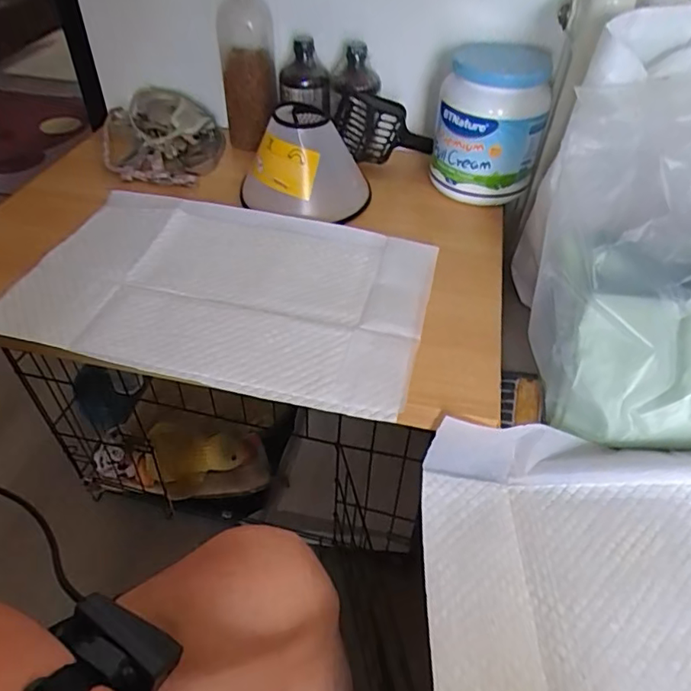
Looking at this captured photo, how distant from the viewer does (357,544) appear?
0.86 meters

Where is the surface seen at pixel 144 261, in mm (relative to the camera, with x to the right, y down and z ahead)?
(-230, -96, 619)

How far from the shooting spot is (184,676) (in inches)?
14.48

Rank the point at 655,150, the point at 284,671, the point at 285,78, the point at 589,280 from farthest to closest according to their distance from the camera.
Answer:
the point at 285,78
the point at 589,280
the point at 655,150
the point at 284,671

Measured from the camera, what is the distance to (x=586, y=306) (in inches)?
20.66

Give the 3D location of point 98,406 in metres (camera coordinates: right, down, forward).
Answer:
(-0.471, 0.115, 1.030)

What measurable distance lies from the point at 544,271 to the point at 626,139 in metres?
0.14

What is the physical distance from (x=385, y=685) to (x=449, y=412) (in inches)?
14.25

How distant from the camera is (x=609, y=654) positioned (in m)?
0.41

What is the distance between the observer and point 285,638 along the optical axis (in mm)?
389

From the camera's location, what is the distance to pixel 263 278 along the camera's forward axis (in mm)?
609

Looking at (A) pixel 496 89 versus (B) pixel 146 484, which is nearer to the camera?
(A) pixel 496 89

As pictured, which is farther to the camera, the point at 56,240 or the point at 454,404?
the point at 56,240

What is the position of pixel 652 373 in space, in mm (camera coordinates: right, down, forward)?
(295, 27, 520)

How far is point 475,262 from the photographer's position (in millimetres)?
655

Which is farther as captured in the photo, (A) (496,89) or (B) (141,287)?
(A) (496,89)

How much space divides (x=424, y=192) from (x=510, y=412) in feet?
1.18

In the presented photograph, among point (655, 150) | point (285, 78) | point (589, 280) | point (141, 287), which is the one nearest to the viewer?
point (655, 150)

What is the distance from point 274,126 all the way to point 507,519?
532 mm

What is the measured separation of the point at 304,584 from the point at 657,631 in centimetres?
28.0

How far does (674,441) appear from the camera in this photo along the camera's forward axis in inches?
20.92

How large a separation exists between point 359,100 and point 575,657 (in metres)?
0.69

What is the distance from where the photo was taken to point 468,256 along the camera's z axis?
66.6 centimetres
